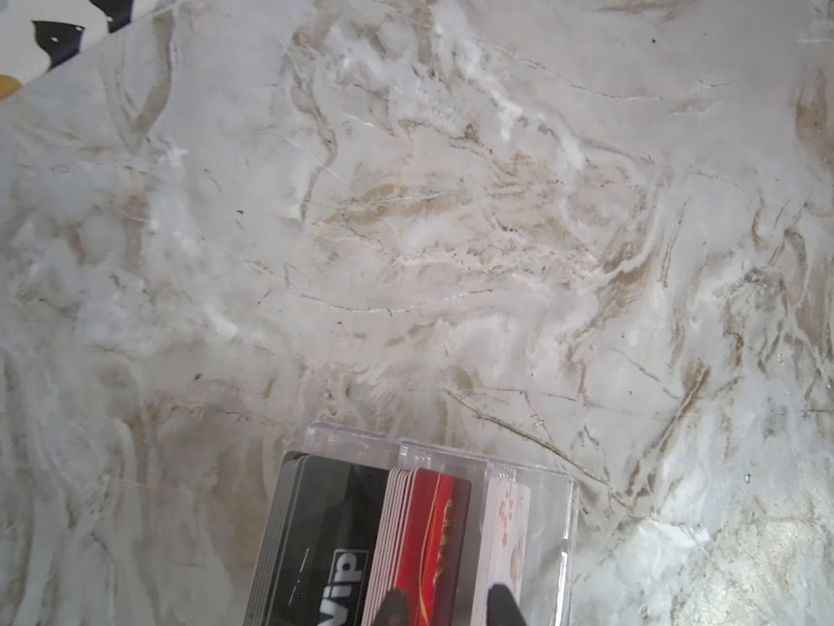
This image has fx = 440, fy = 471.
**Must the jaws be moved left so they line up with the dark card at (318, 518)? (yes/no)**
yes

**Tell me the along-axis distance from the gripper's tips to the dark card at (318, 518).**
approximately 4.7 cm

